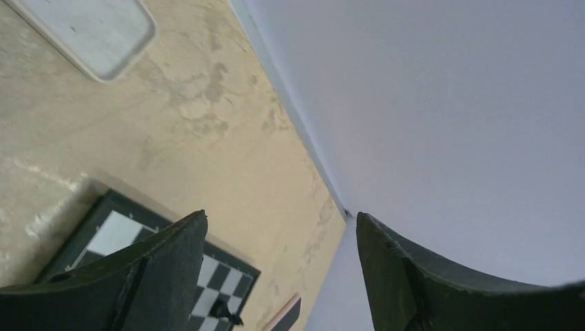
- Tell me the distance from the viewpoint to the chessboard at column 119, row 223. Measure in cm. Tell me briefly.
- The camera is separated from the chessboard by 26.4 centimetres.
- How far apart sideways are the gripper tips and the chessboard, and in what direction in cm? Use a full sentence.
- The side-to-side move that centers the gripper on the chessboard is 15.2 centimetres to the left.
